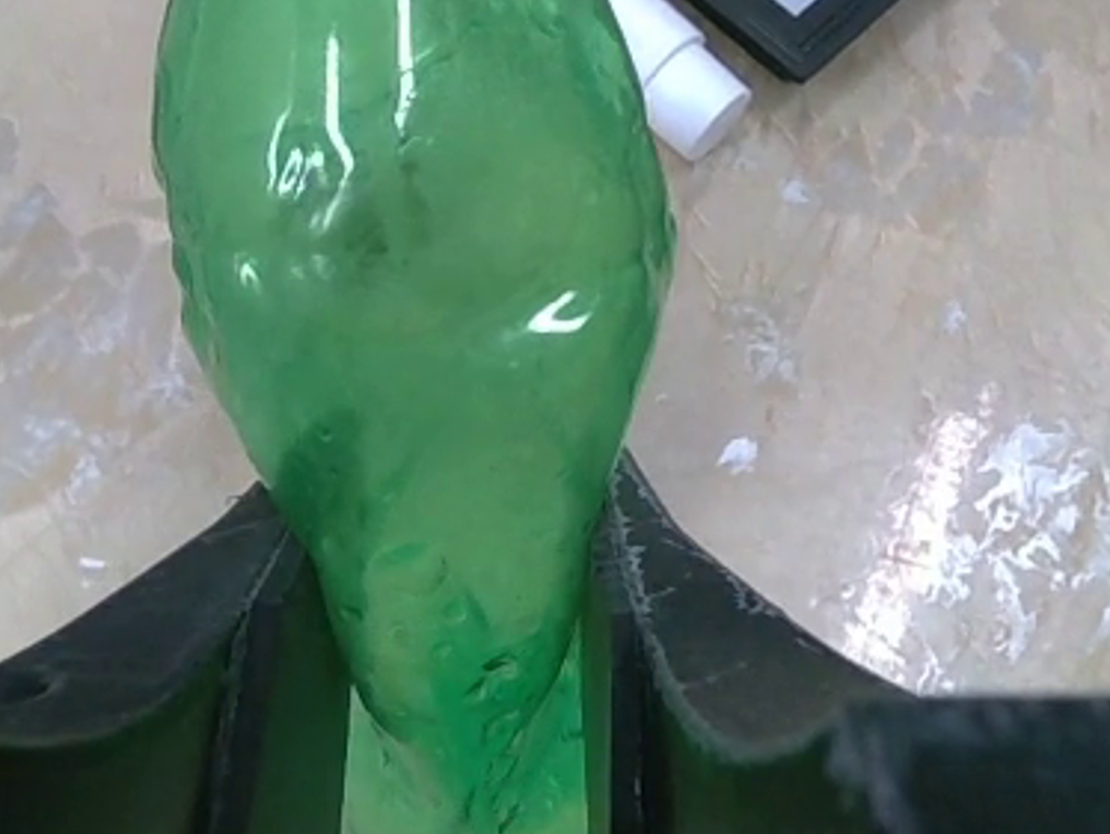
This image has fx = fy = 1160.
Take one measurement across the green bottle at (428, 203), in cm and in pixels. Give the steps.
Actual span ≈ 4.3 cm
Edge pixels: (175, 247), (658, 165)
Span in pixels = √((658 - 175)² + (247 - 165)²) = 490 px
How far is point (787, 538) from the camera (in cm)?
28.4
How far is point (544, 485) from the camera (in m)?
0.104
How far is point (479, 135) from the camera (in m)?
0.093
